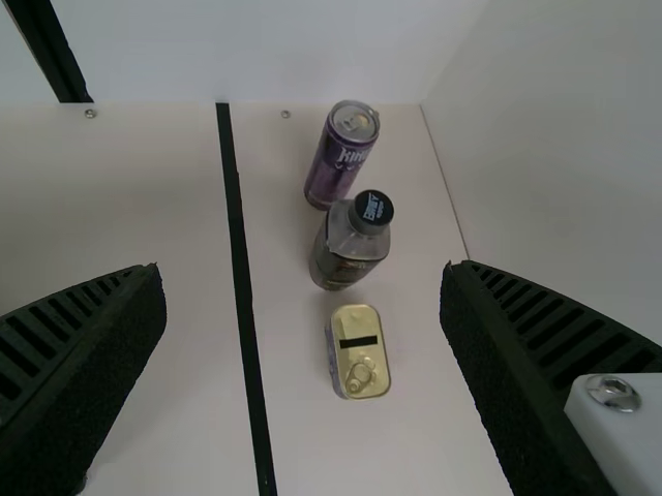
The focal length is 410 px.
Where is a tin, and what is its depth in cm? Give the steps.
Location: (359, 352)
Endpoints: (349, 305), (364, 398)
Apparent span = √((364 − 349)² + (398 − 305)²) = 94 px
True span ≈ 9.8 cm
Distance = focal length × true span / apparent span = 410 × 9.8 / 94 = 42.7 cm
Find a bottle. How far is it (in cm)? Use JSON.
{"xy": [350, 242], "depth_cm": 39.1}
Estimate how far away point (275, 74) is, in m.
0.55
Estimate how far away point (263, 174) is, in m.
0.55
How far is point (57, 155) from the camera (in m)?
0.49
